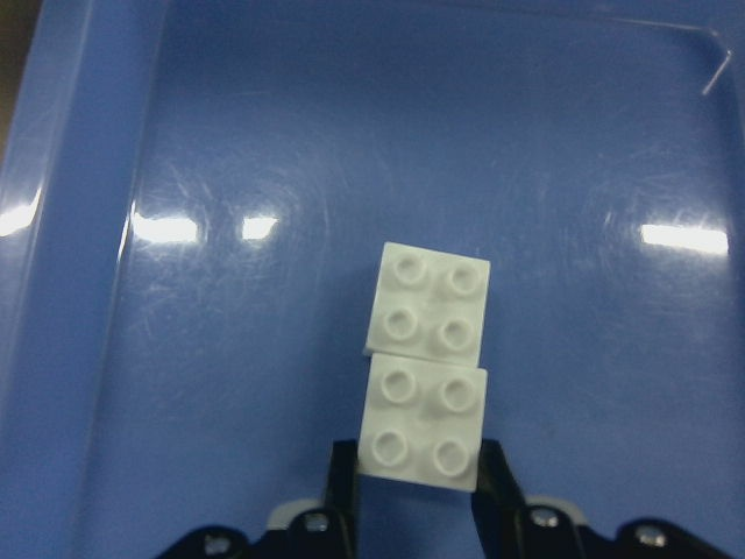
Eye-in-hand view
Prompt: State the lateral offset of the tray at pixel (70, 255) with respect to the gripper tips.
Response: I'd say 9.8 centimetres to the left.

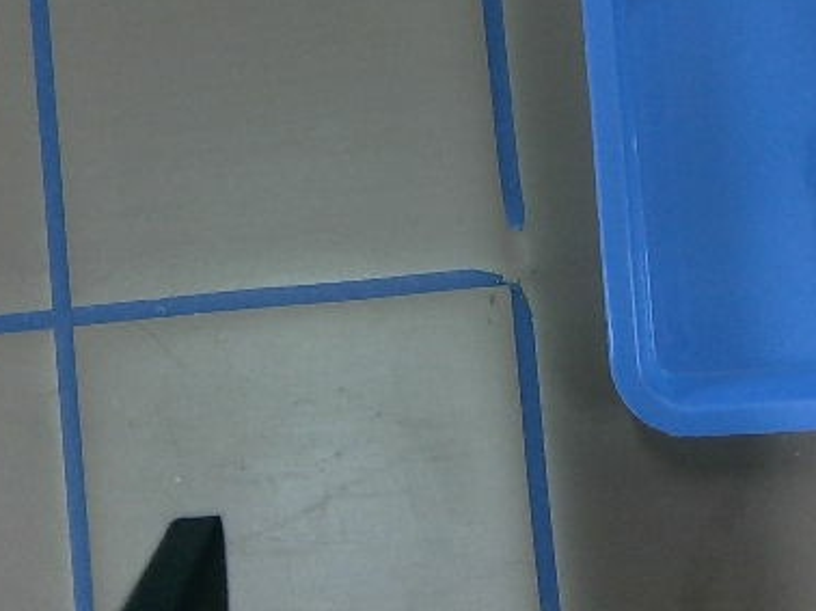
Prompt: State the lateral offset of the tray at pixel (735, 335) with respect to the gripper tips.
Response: I'd say 12.7 centimetres to the right.

